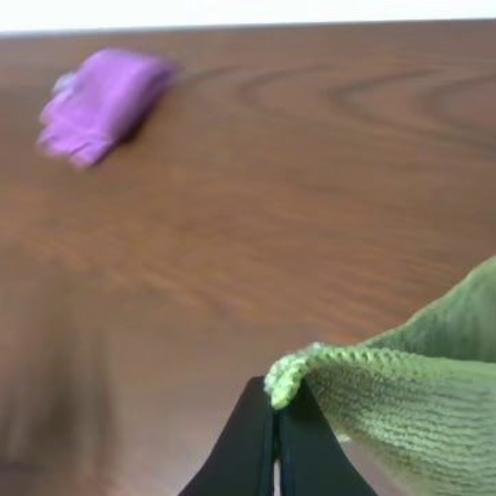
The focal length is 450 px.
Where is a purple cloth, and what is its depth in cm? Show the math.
Location: (95, 112)
Opposite edges: (51, 153), (148, 55)
Span in the image = √((148 - 51)² + (153 - 55)²) = 138 px
Physical span ≈ 16.9 cm
Distance from the camera = focal length × physical span / span in the image = 450 × 16.9 / 138 = 55.1 cm
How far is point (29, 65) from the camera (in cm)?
69.7
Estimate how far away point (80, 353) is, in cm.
43.9
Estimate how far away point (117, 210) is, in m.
0.501
